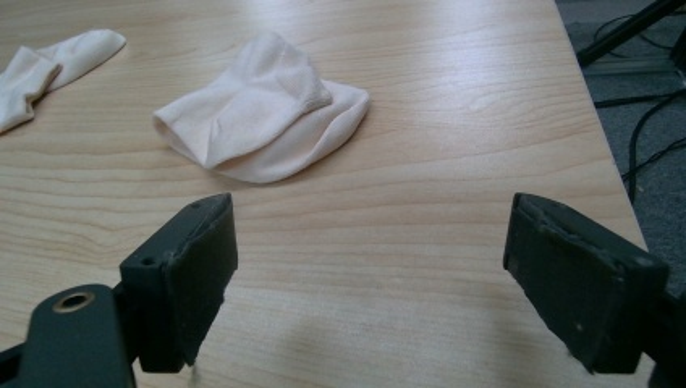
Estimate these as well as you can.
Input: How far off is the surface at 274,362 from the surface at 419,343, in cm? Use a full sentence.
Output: As the crow flies, the surface at 419,343 to the surface at 274,362 is 4.6 centimeters.
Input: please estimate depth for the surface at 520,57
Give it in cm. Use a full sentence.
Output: The distance from the camera to the surface at 520,57 is 18.9 centimeters.
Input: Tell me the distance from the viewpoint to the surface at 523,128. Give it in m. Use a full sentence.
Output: The range from the camera to the surface at 523,128 is 0.156 meters.
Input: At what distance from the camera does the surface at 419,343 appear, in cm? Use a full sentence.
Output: The distance between the lens and the surface at 419,343 is 10.8 centimeters.
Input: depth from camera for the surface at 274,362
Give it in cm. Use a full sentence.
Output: The surface at 274,362 is at a depth of 11.2 centimeters.
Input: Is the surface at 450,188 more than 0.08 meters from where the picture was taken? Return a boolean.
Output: true
